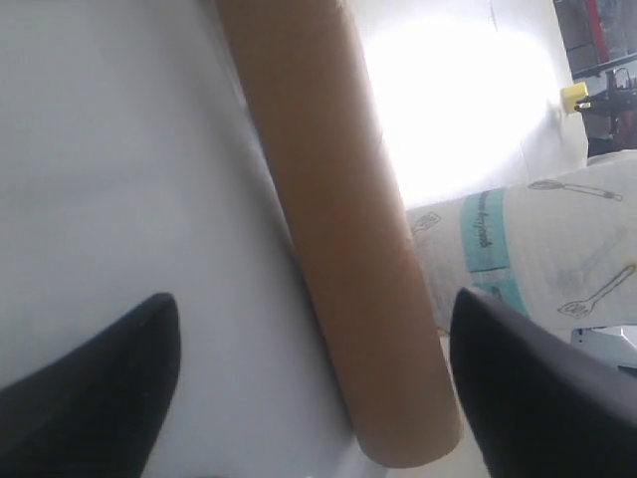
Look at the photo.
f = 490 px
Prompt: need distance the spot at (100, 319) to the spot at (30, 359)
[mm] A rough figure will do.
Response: 22 millimetres.

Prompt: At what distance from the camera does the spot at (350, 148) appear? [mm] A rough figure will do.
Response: 194 millimetres.

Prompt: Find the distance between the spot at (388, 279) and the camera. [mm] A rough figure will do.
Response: 203 millimetres.

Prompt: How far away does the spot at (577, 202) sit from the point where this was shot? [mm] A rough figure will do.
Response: 229 millimetres.

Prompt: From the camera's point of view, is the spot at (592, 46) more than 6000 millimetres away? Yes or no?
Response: No.

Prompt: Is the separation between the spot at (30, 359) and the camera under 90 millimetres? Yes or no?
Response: No.

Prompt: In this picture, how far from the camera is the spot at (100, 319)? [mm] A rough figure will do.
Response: 147 millimetres.

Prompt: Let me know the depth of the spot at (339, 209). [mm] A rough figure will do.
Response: 197 millimetres.

